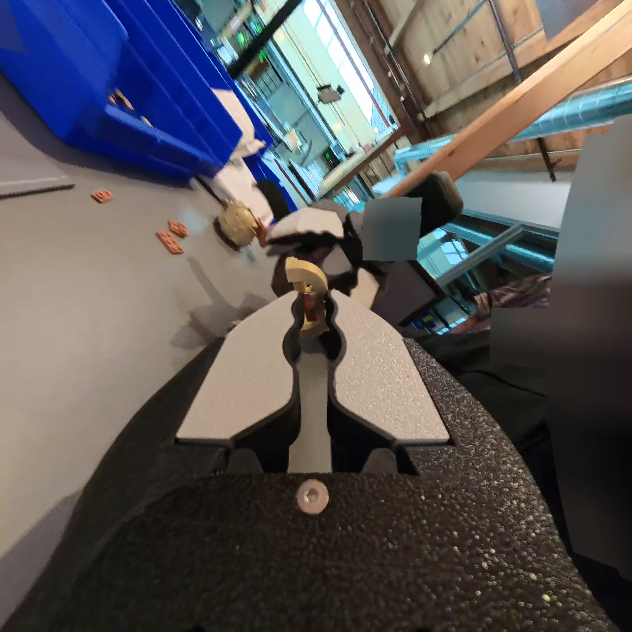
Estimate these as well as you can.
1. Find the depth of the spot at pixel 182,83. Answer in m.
0.36 m.
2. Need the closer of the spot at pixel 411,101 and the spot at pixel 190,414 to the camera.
The spot at pixel 190,414.
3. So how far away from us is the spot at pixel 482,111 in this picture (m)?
3.84 m.
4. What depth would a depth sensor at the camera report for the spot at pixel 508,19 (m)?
2.79 m.
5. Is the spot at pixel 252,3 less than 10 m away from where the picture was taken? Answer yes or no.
Yes.
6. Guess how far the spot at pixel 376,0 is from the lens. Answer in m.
4.26 m.
